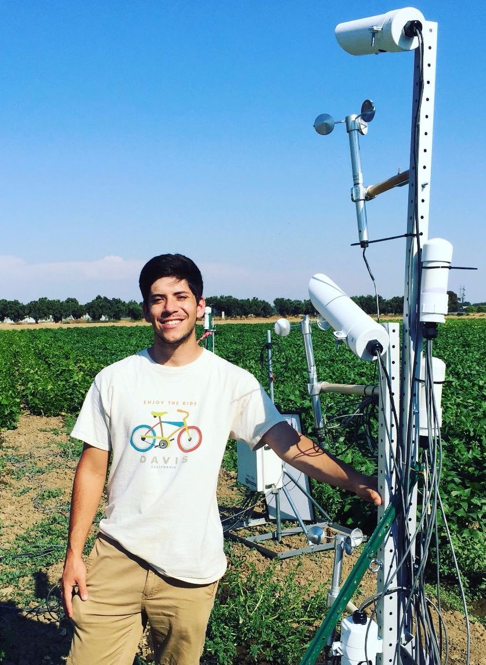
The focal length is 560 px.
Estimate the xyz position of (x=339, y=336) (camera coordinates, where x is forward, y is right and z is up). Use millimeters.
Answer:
(2301, 399, -18)

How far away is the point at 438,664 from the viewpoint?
89.2 inches

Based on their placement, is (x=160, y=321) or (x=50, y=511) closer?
(x=160, y=321)

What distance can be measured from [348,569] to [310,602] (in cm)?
89

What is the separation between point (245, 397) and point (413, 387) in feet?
2.29

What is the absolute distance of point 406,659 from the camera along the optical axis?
2512mm

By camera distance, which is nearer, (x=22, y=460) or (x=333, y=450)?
(x=333, y=450)

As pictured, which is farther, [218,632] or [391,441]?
[218,632]

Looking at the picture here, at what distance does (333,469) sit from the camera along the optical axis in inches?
92.5

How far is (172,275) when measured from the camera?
7.93 feet

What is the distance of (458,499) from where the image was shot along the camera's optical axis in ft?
17.0

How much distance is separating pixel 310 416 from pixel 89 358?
478 inches

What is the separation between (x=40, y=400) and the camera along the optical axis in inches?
446

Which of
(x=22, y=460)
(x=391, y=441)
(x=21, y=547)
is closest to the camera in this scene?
(x=391, y=441)

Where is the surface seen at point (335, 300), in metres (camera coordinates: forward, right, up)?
(2.40, 0.40, 0.14)

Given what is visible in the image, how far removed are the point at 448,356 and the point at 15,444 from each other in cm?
1409

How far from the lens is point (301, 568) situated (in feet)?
15.3

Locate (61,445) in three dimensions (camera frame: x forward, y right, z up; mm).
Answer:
(8844, -2865, -1786)

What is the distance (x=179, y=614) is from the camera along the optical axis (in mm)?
2248

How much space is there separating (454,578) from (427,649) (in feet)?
8.35

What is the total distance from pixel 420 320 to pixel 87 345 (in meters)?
29.9

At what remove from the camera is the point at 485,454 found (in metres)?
6.32

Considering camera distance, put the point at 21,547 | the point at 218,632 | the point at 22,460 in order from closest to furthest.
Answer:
the point at 218,632 → the point at 21,547 → the point at 22,460
